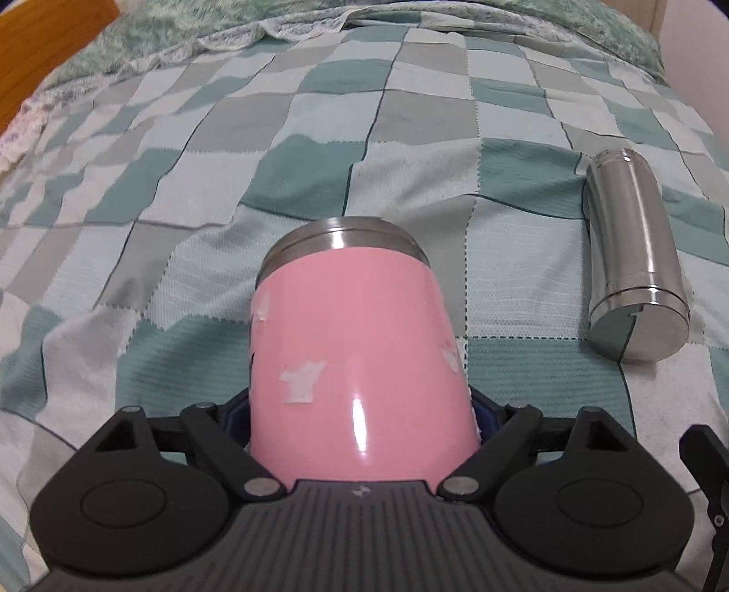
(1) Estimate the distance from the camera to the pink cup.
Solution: Around 3.7 inches.
